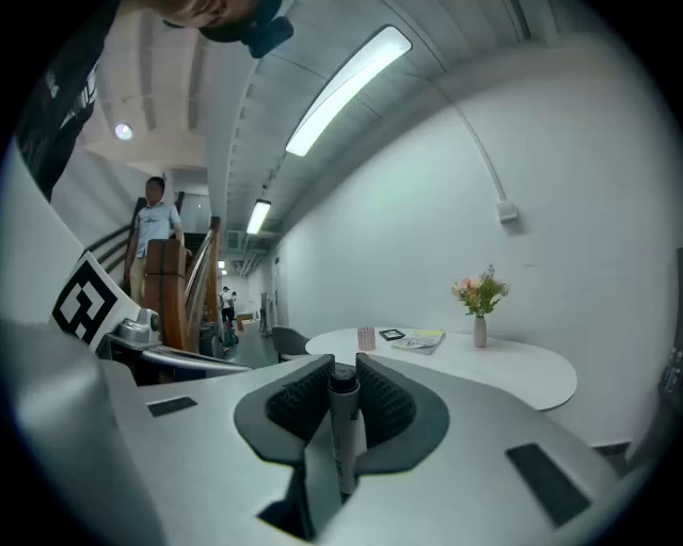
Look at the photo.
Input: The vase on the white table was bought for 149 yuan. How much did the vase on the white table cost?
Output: The vase cost 149 yuan.
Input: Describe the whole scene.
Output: The view is a wide fisheye shot of an indoor space with white walls and long ceiling lights. A gripper in the foreground has a cylindrical object between its dark jaws, and behind it is a white table with flowers, a striped cup-like holder and some papers. On the left, a person stands by a staircase, with more people farther back and part of someone's head at the top edge.
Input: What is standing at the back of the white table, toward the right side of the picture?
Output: It is a small vase of flowers.
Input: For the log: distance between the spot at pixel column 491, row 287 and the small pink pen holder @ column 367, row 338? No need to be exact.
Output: 0.6 m
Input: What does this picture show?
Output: A gripper holds a dark-capped, marker-like object in a white-walled room with a white table, a staircase and a few people.
